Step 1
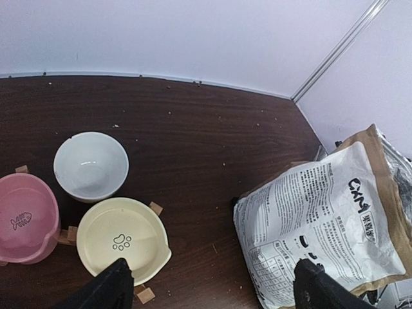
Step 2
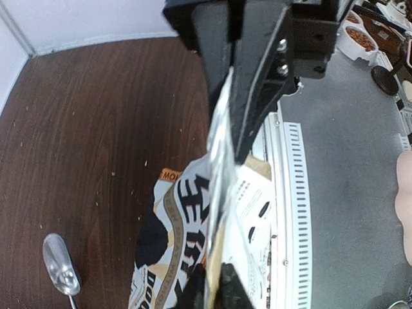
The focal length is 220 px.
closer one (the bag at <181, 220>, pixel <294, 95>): The bag at <181, 220>
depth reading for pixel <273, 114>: 439 millimeters
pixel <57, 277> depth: 281 millimeters
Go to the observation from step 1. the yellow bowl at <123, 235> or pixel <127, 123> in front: The yellow bowl at <123, 235>
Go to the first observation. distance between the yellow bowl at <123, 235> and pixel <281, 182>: 244 millimeters
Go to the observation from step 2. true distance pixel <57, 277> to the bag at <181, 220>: 309 millimeters
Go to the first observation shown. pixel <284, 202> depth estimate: 293 millimeters
